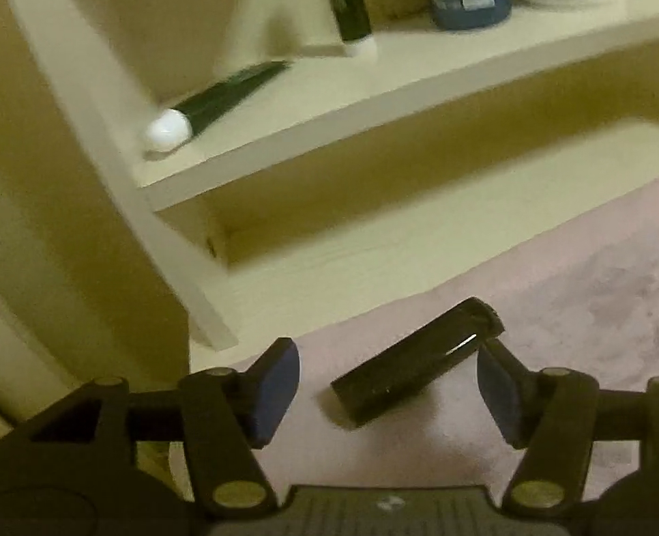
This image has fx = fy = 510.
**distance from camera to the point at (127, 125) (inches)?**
Close to 7.6 in.

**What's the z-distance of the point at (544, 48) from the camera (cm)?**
18.5 cm from the camera.

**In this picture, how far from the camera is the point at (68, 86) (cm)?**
Estimated at 15.5 cm.

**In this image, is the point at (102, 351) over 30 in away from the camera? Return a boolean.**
False

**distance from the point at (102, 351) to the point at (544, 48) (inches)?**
14.2 in

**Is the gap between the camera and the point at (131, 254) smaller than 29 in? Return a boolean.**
True

